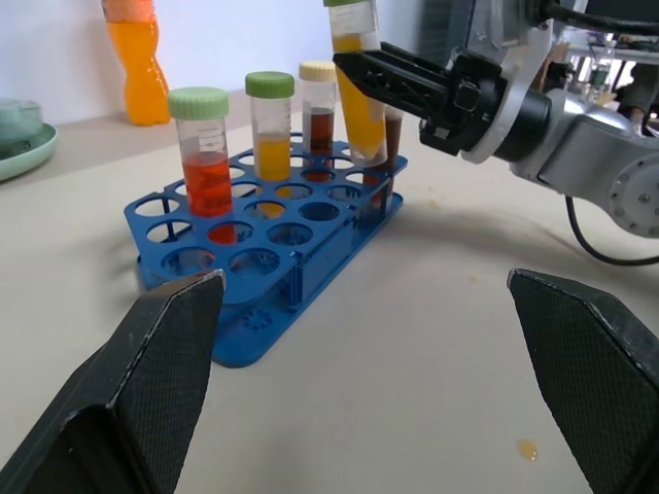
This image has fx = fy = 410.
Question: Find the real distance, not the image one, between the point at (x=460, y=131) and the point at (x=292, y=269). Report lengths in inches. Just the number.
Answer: 5.5

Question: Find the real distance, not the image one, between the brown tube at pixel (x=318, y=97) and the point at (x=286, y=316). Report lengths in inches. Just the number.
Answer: 7.5

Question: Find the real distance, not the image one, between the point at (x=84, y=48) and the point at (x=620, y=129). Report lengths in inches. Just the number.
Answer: 25.0

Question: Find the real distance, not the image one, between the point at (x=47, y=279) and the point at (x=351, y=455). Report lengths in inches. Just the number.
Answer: 9.1

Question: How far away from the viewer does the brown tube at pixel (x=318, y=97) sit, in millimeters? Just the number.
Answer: 336

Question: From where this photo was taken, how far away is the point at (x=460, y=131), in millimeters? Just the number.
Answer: 262

